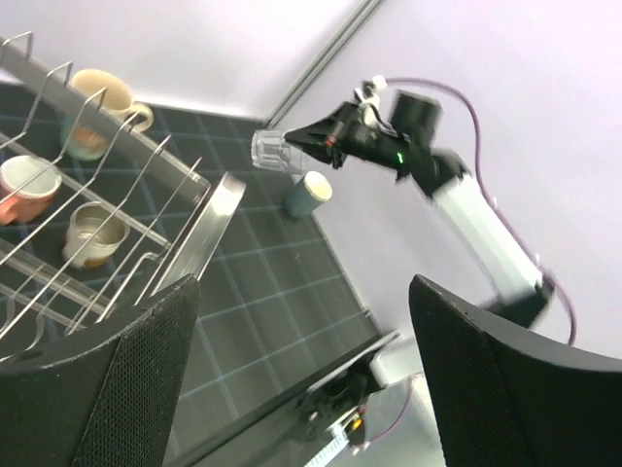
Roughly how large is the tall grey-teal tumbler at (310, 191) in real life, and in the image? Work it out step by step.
Real size ≈ 13.5 cm
Opposite edges: (285, 211), (326, 179)
Size in the image = √((326 − 285)² + (211 − 179)²) = 52 px
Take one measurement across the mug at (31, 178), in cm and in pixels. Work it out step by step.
Real size ≈ 9.6 cm
Opposite edges: (31, 156), (31, 220)
Size in the image = 220 − 156 = 64 px
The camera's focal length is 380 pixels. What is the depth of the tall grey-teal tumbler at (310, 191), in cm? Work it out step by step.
Depth = focal length × real size ÷ size in the image = 380 × 13.5 ÷ 52 = 98.7 cm
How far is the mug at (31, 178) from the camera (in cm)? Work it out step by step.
Depth = focal length × real size ÷ size in the image = 380 × 9.6 ÷ 64 = 57.0 cm
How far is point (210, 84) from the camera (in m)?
0.946
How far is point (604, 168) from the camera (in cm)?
71.1
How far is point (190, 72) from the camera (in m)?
0.883
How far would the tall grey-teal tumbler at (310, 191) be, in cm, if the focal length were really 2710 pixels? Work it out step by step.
Depth = focal length × real size ÷ size in the image = 2710 × 13.5 ÷ 52 = 703.6 cm
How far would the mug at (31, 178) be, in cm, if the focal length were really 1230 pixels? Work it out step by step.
Depth = focal length × real size ÷ size in the image = 1230 × 9.6 ÷ 64 = 184.5 cm
